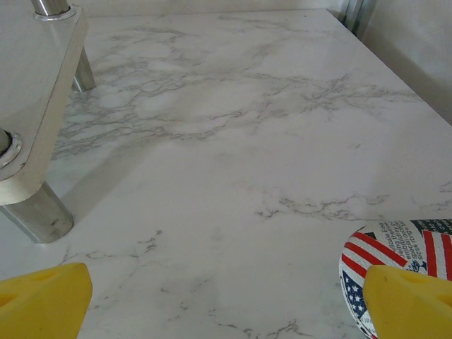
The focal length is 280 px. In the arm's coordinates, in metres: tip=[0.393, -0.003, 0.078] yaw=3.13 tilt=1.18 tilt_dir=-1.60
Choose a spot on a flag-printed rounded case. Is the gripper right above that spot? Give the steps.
Flag-printed rounded case: at (413, 245)
Spot straight below the gripper: (224, 328)
Offset right in the picture ≈ 0.091 m
Offset up in the picture ≈ 0.028 m
Picture right, in the arm's axes = (cos(yaw), sin(yaw)) = (cos(3.13), sin(3.13)) = (-1.000, 0.012)
Picture up, in the arm's axes = (-sin(yaw), cos(yaw)) = (-0.012, -1.000)
Move = offset right × picture right + offset up × picture up = 0.091 × (-1.000, 0.012) + 0.028 × (-0.012, -1.000) = (-0.091, -0.027) m
Goal = tip + move = (0.393, -0.003) + (-0.091, -0.027) = (0.302, -0.030) m
Distance to move = √((-0.091)² + (-0.027)²) = 0.095 m
Lined up (within 0.02 m)? 0.095 ≥ 0.02, so no
